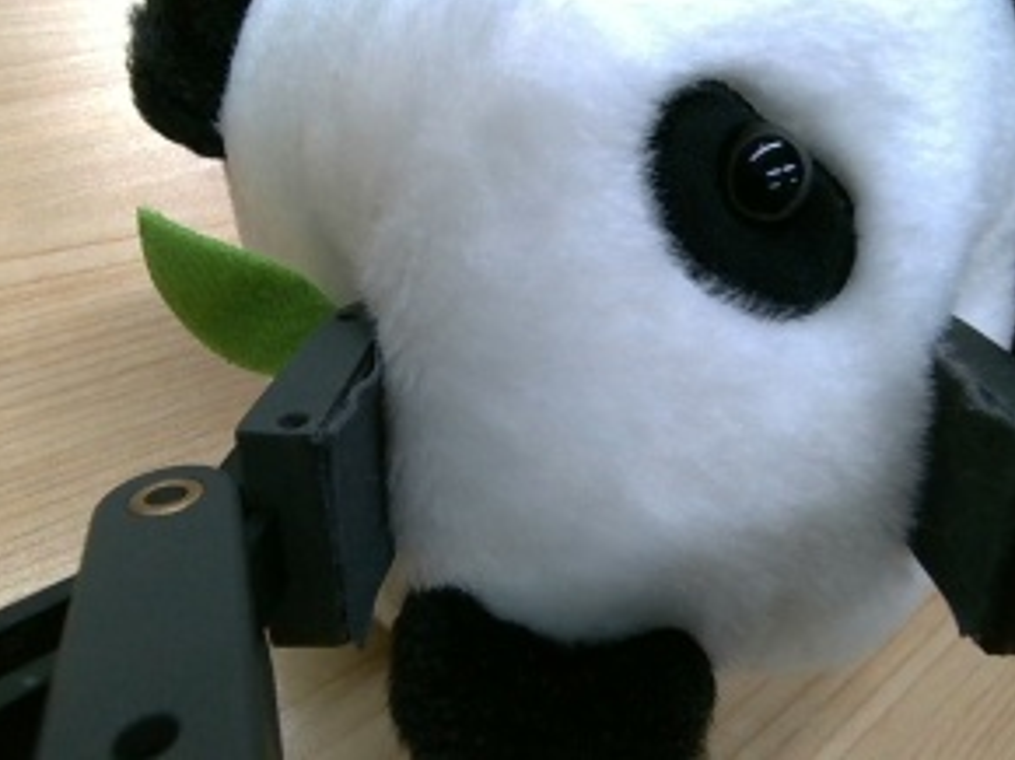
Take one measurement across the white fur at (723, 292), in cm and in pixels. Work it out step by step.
Real span ≈ 9.0 cm
Edge pixels: (334, 292), (1013, 292)
Span in pixels = 1013 − 334 = 679 px
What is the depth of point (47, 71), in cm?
18.4
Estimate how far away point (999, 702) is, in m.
0.149
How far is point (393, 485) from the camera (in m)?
0.083
